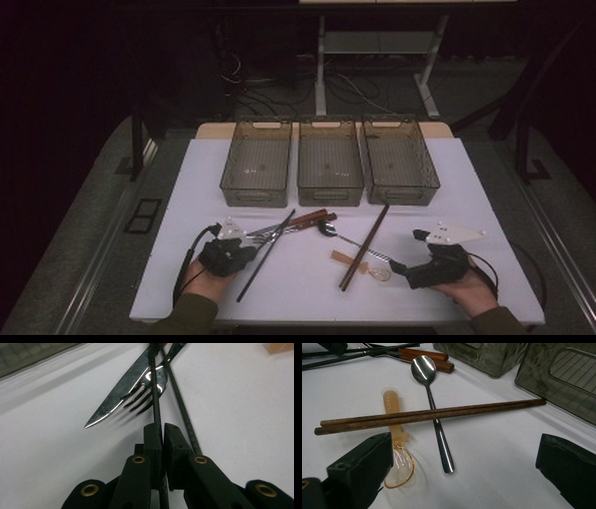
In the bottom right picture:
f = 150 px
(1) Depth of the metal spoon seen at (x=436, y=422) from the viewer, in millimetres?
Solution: 170
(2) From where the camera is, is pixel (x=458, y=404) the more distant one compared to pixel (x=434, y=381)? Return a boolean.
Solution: False
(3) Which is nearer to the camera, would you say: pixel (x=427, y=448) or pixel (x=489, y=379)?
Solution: pixel (x=427, y=448)
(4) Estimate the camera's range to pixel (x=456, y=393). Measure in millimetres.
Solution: 201
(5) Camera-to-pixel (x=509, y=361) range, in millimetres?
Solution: 210
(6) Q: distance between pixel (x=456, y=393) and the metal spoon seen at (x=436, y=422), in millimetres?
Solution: 56
